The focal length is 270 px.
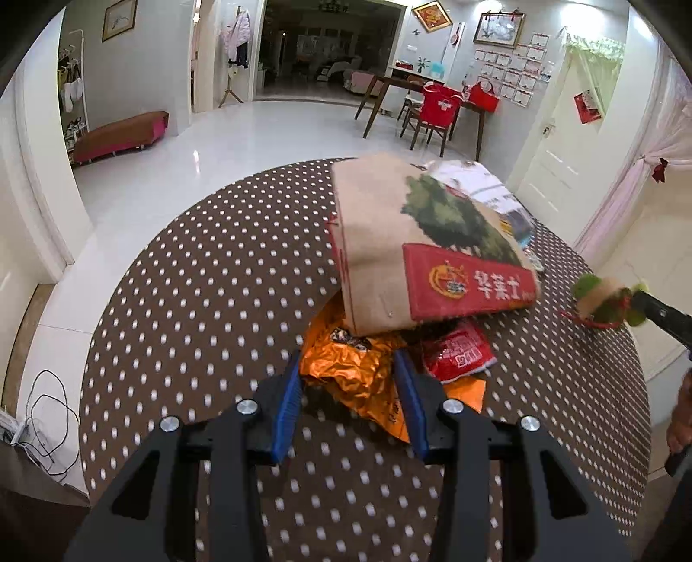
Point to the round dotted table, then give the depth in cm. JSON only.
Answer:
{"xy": [216, 281], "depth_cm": 16.0}

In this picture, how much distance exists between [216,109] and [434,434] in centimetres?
441.0

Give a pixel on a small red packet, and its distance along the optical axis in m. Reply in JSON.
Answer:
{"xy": [459, 352], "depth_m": 0.144}

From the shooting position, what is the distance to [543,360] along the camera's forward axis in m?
0.17

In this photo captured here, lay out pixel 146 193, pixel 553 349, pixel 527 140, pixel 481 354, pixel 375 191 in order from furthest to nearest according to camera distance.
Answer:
pixel 527 140 → pixel 146 193 → pixel 553 349 → pixel 481 354 → pixel 375 191

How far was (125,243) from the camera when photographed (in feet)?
3.50

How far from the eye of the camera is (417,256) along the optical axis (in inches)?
4.55

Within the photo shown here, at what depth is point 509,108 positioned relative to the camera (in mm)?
2046

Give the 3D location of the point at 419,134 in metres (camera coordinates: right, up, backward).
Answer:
(0.910, 1.993, -2.915)

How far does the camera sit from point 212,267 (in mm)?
167

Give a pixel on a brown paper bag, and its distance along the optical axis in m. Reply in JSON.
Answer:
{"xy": [389, 242], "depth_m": 0.113}

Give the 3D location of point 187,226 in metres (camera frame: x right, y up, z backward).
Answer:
(-0.133, 0.052, -0.187)

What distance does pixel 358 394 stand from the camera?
0.11 m

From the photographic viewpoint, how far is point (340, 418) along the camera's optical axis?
4.78 inches

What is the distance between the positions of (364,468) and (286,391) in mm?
60

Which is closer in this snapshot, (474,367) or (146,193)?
(474,367)

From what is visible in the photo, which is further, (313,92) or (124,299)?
(313,92)

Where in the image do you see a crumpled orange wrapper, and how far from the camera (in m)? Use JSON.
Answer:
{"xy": [359, 368], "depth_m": 0.105}

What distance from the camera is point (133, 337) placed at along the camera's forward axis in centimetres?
12.1

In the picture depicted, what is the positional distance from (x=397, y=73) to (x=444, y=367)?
460.7 cm

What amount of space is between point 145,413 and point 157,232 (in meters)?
1.46
